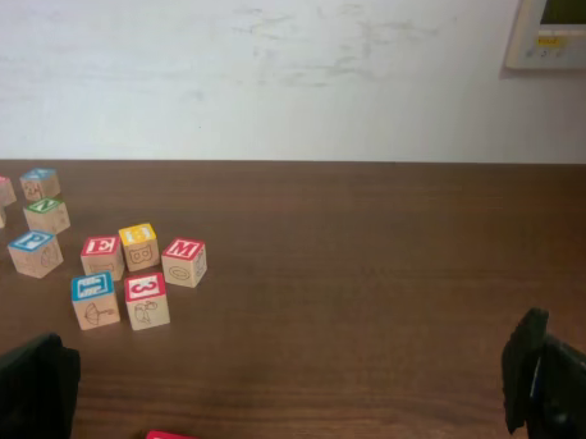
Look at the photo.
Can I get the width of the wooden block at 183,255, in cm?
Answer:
3.7 cm
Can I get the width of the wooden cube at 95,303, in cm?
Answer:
3.1 cm
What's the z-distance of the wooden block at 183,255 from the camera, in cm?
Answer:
36.7 cm
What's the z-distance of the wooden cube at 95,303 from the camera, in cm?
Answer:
32.3 cm
